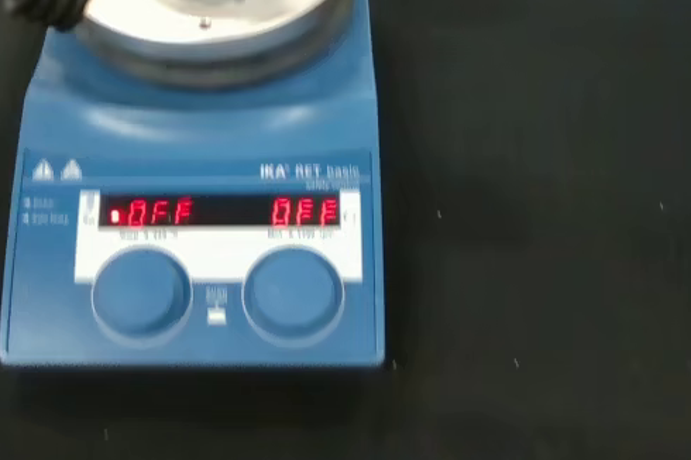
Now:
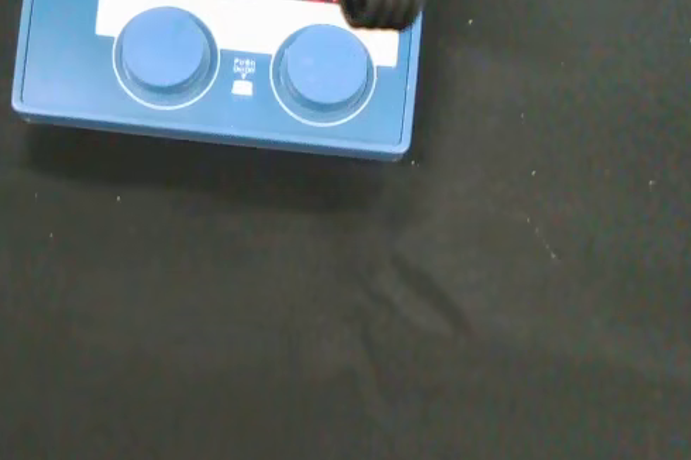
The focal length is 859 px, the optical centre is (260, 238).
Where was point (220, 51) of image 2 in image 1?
[193, 284]
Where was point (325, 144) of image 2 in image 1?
[301, 364]
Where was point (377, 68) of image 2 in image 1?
[344, 284]
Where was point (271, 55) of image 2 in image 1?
[241, 282]
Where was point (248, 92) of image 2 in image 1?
[223, 320]
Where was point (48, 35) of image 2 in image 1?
[30, 287]
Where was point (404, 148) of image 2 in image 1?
[380, 359]
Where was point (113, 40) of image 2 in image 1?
[91, 285]
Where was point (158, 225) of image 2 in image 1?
[148, 458]
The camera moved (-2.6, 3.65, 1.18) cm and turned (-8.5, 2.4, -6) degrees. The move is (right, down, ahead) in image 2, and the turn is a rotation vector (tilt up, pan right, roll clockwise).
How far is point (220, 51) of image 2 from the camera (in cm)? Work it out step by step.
In image 1: (193, 284)
Lens distortion: small
Without the rotation = (193, 284) rotated by (8.5, -2.4, 6) degrees = (159, 147)
Parallax in y = 147 - 51 = 96 px
Pixels from centre = 147 - 238 = -91 px
Depth = (focal length · move down - pixels from centre · move ahead) / parallax = (859 · 3.65 - (-91) · 1.18) / 96 = (3135.35 - (-107.38)) / 96 = 3242.73 / 96 = 33.8 cm
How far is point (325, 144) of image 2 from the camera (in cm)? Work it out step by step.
In image 1: (301, 364)
Lens distortion: small
Without the rotation = (301, 364) rotated by (8.5, -2.4, 6) degrees = (258, 237)
Parallax in y = 237 - 144 = 93 px
Pixels from centre = 237 - 238 = -1 px
Depth = (focal length · move down - pixels from centre · move ahead) / parallax = (859 · 3.65 - (-1) · 1.18) / 93 = (3135.35 - (-1.18)) / 93 = 3136.53 / 93 = 33.7 cm
